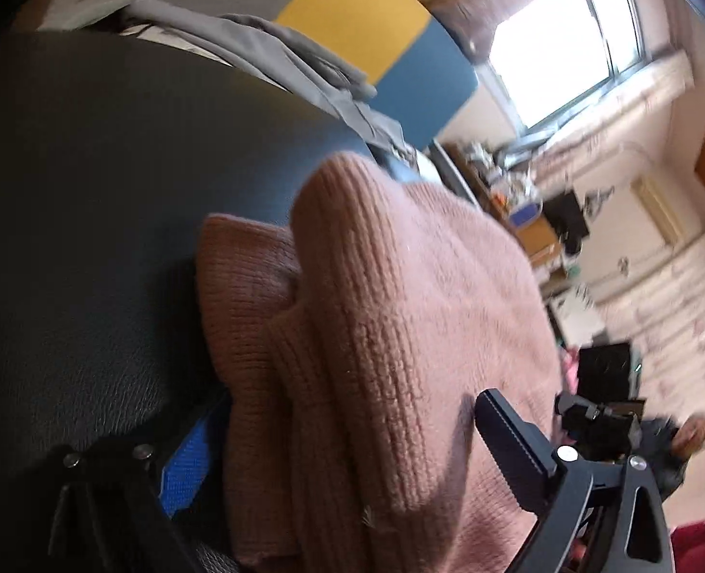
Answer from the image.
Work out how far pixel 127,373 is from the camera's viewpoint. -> Roughly 9.4 cm.
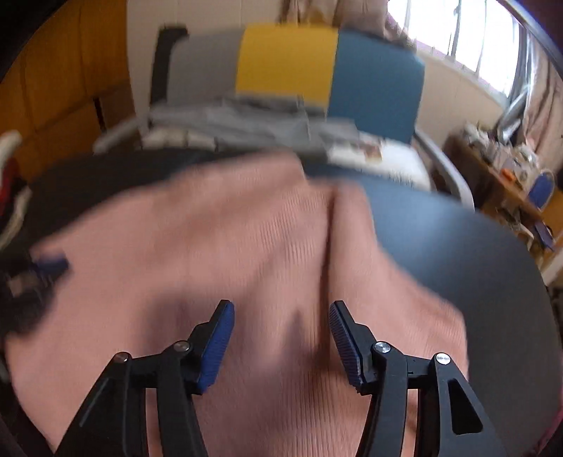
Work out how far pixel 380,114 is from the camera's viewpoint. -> Roughly 67.2 cm.
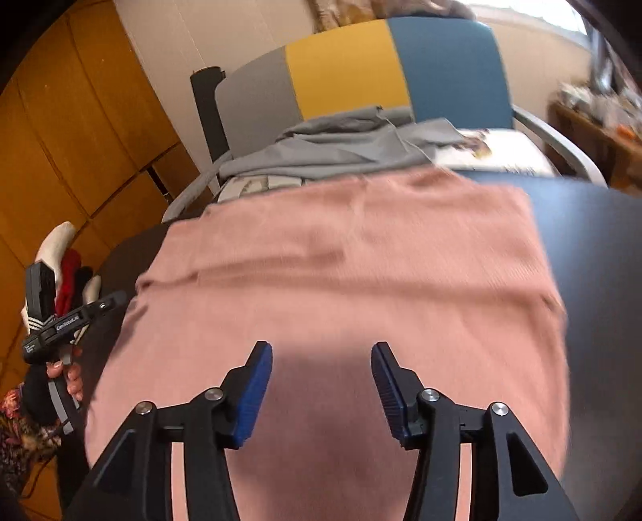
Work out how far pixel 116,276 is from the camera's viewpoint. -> Roughly 48.4 cm.
